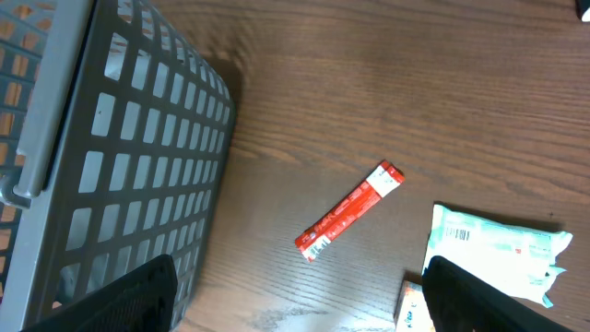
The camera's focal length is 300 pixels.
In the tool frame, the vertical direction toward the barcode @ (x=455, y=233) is down.
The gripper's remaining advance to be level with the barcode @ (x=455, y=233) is 20 centimetres.
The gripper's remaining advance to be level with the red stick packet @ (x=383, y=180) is 25 centimetres.
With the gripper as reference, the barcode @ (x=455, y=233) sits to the right.
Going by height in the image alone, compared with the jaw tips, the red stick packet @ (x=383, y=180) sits higher.
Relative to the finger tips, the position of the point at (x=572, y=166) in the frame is higher.
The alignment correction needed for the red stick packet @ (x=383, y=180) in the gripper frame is 11 centimetres right and 10 centimetres down.
